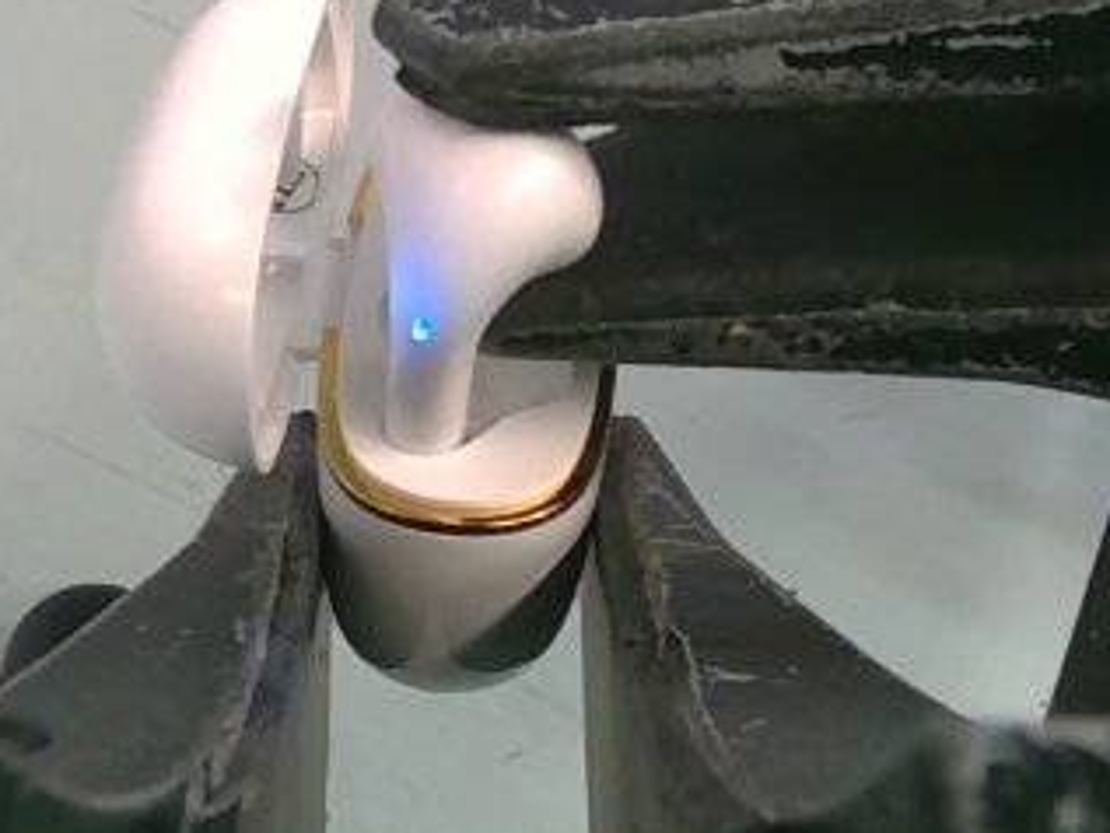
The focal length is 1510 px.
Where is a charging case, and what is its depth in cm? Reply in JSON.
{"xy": [239, 253], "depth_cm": 10.4}
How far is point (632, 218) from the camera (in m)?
0.107
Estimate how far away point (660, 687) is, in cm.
8.5
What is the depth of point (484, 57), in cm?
9.5
